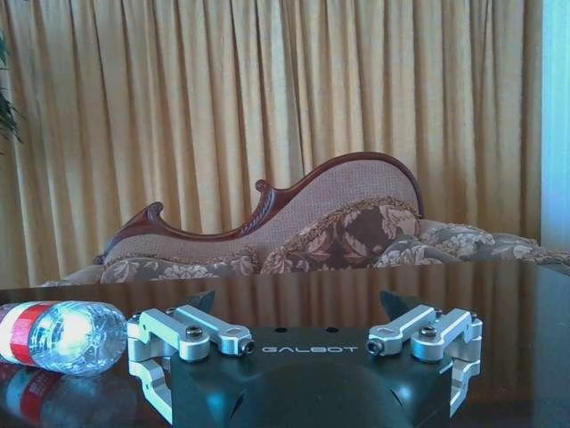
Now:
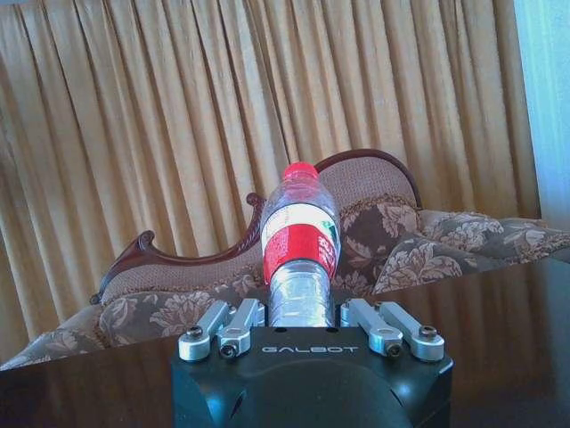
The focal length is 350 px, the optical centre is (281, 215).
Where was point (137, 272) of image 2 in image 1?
[142, 239]
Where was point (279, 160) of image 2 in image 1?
[292, 153]
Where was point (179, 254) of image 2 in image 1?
[184, 229]
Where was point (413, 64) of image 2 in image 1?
[436, 78]
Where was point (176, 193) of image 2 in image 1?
[189, 171]
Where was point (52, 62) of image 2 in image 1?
[89, 30]
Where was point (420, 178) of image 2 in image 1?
[427, 190]
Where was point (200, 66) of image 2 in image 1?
[229, 52]
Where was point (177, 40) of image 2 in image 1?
[211, 24]
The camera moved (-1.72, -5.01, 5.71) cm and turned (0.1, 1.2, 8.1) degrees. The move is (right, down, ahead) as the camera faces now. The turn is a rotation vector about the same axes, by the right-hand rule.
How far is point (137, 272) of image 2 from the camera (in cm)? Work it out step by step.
Match in image 1: (142, 239)
Lens distortion: small
Corrected for the turn = (142, 239) rotated by (-0.1, -1.2, -8.1) degrees = (138, 260)
Shift in y = 260 − 272 = -12 px
Pixels from centre = 260 − 215 = 45 px
Depth = (focal length × move down − pixels from centre × move ahead) ÷ shift = (350 × (-5.01) − 45 × 5.71) ÷ (-12) = (-1753.5 − 256.95) ÷ (-12) = -2010.45 ÷ (-12) = 167.5 cm
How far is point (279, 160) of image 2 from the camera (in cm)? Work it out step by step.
Match in image 1: (292, 153)
Lens distortion: small
Corrected for the turn = (292, 153) rotated by (-0.1, -1.2, -8.1) degrees = (276, 153)
Shift in y = 153 − 160 = -7 px, too small to triangulate
Depth by eye ≈ 216.5 cm
